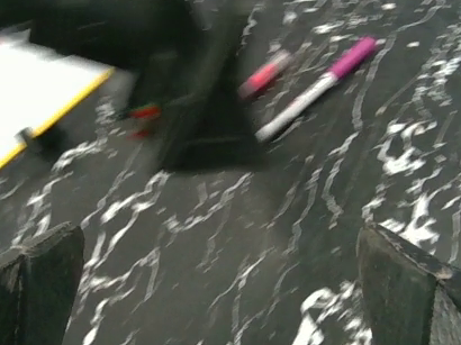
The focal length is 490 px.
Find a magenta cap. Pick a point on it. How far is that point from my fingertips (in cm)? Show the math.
Where the fingertips would meet: at (217, 234), depth ~ 14.9 cm
Magenta cap: at (363, 48), depth ~ 37.9 cm
Forward = object depth - fingertip depth = 37.9 - 14.9 = 23.0 cm
Right of the fingertips ~ 10.1 cm
Down from the fingertips ~ -11.7 cm
Total distance = sqrt(forward**2 + right**2 + down**2) = sqrt(23.0**2 + 10.1**2 + (-11.7)**2) = 27.7 cm
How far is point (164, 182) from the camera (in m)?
0.429
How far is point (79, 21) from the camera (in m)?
0.234
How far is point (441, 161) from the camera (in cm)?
32.2
